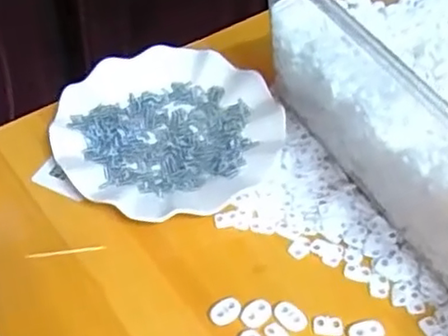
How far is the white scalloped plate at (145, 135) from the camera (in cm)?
52.1
